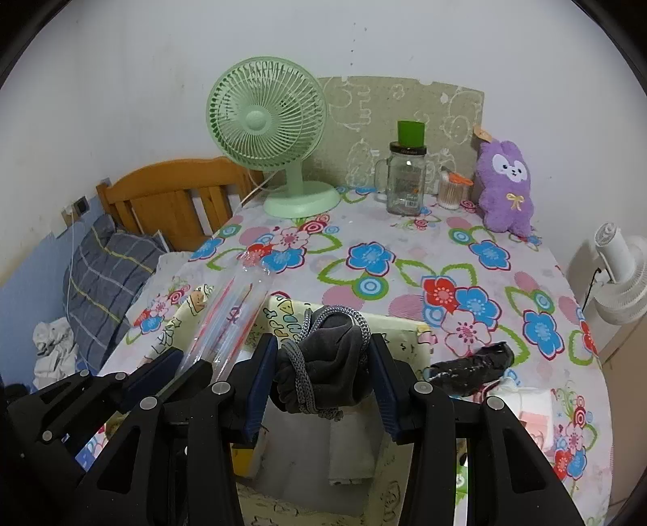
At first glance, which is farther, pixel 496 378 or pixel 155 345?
pixel 496 378

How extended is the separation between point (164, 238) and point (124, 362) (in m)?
0.78

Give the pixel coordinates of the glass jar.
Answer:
[405, 182]

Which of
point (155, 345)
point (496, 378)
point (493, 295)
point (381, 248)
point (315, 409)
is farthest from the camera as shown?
point (381, 248)

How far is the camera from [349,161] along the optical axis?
0.57 metres

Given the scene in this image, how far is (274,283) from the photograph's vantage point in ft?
1.17

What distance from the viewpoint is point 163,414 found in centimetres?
6.2

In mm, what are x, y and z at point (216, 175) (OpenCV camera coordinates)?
(-311, -300, 646)

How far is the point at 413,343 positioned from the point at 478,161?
487 mm

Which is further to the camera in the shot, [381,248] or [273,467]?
[381,248]

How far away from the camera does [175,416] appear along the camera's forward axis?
0.06 meters

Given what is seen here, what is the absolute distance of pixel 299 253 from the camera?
405 mm

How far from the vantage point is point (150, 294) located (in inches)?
18.67

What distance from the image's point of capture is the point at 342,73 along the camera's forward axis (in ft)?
1.39

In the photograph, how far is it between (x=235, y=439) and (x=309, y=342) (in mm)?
66

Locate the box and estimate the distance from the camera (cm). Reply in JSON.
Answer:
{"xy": [307, 445], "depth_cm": 18.0}

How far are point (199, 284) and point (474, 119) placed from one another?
660 millimetres

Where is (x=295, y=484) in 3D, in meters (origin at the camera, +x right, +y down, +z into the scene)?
(-0.021, 0.171, 0.152)

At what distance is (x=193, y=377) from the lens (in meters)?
0.11
